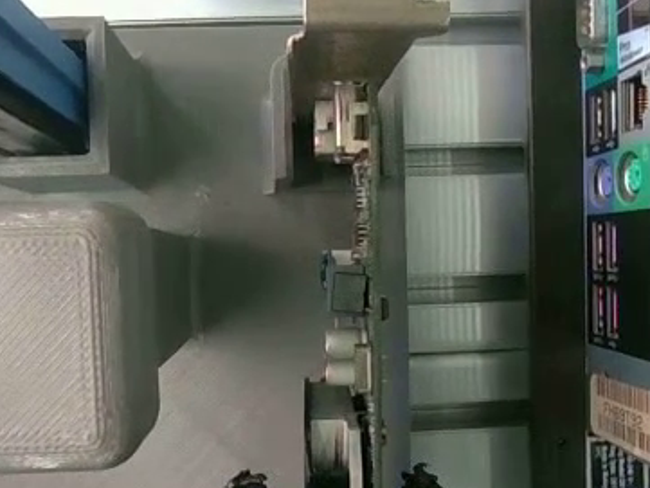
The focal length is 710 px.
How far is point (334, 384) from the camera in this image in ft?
0.480

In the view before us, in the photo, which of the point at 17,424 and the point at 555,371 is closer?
the point at 17,424

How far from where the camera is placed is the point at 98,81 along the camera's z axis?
0.172 m

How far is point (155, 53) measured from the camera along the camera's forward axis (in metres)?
0.213

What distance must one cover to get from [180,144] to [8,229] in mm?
144

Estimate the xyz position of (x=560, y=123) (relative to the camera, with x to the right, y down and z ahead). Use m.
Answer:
(0.067, -0.034, 0.205)

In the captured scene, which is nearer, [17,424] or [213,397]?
[17,424]

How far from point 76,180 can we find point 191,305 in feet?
0.163

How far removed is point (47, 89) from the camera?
0.149m

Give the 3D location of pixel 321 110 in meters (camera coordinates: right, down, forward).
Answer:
(-0.001, -0.027, 0.149)

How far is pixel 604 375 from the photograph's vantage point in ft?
0.637

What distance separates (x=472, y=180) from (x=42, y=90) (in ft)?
0.424

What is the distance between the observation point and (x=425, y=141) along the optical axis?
22.1 cm

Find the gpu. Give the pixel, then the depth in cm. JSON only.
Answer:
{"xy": [341, 461], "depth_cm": 13.8}

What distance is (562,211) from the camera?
0.205m

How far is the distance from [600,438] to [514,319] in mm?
43

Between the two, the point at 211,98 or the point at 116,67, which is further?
the point at 211,98

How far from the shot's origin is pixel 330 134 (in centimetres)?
14.8
